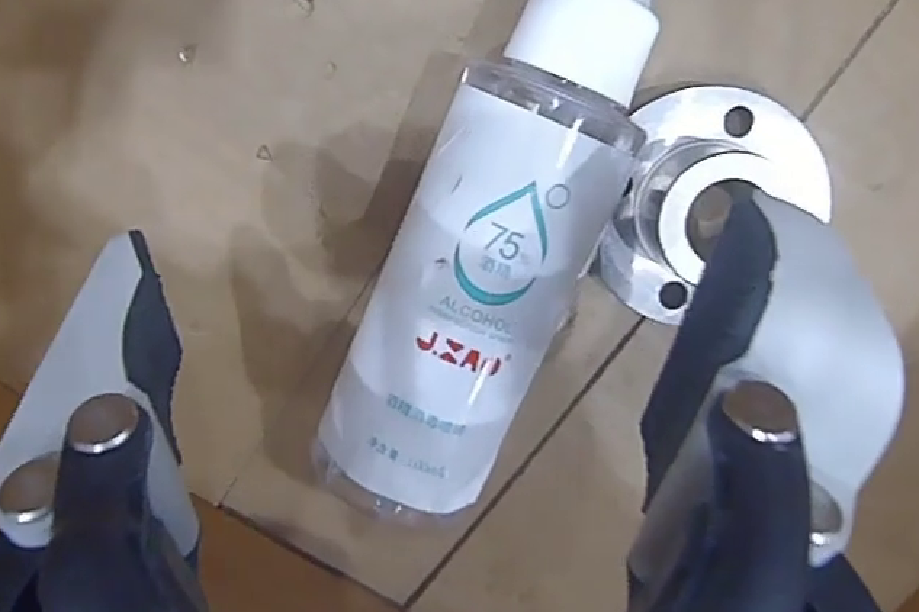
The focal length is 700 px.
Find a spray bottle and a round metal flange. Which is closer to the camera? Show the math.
Spray bottle: at (527, 173), depth ≈ 12.5 cm
Round metal flange: at (715, 141), depth ≈ 14.9 cm
Compare the depths: 12.5 < 14.9
Closer: spray bottle
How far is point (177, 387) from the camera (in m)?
0.175
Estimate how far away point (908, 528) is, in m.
0.180
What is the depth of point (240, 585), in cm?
16.2
